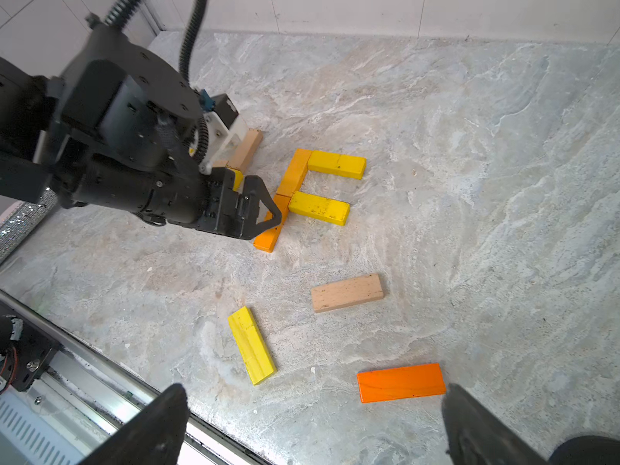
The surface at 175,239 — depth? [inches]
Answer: 17.1 inches
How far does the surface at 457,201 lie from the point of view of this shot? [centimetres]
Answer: 36.8 centimetres
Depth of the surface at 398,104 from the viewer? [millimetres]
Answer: 471 millimetres
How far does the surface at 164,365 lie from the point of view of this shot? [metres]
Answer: 0.347 metres
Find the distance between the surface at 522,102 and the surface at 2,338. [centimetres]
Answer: 86.2 centimetres
